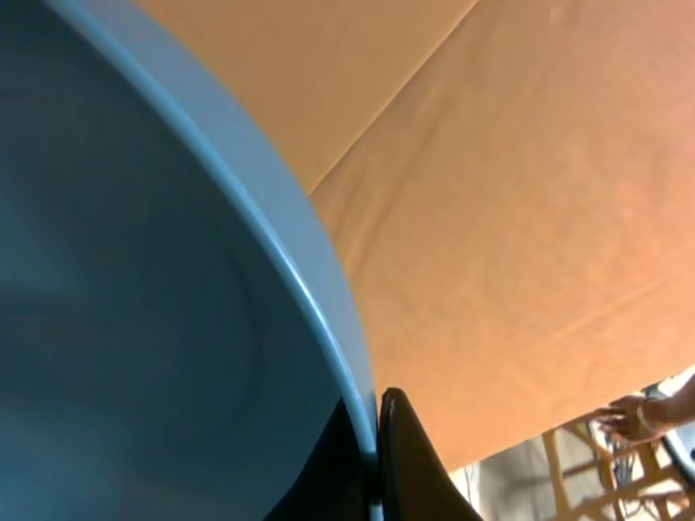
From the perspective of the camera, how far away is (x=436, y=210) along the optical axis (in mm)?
400

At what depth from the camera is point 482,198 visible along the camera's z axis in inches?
15.14

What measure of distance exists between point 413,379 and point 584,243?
25.3cm

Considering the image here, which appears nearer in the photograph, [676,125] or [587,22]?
[587,22]

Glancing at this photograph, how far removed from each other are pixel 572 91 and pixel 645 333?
25.5 cm

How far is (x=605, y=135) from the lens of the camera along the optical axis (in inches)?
13.17

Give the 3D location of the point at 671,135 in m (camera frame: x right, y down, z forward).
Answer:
(0.231, -0.089, 0.326)

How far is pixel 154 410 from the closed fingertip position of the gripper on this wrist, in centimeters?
7.7

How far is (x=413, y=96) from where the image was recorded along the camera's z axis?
346mm

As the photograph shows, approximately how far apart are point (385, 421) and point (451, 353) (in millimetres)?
450

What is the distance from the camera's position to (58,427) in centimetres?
14.9

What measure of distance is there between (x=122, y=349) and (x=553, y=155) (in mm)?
326

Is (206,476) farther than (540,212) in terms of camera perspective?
No

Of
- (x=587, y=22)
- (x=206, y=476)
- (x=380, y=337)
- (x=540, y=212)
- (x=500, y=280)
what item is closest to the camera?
(x=206, y=476)

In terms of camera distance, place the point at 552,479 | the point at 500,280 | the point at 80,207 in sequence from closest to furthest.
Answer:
the point at 80,207
the point at 500,280
the point at 552,479

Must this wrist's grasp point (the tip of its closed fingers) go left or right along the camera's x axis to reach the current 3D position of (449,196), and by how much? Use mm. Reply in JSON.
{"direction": "right", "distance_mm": 83}

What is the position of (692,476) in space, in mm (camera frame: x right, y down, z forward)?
(1132, 710, 1496)

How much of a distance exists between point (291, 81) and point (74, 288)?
0.897 ft

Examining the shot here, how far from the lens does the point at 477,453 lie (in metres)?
0.63

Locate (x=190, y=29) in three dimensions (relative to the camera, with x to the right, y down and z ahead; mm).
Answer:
(-117, -172, 350)

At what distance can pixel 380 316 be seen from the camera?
493mm

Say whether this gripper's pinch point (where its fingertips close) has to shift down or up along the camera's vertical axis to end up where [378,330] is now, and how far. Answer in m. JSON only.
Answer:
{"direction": "down", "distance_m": 0.041}

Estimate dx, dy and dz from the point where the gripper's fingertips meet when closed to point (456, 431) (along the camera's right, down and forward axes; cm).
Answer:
(13.9, 18.7, 50.6)

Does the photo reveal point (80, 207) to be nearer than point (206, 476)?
Yes

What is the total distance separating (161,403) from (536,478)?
2.00 metres

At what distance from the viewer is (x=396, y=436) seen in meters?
0.07

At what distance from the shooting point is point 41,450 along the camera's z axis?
0.493 ft
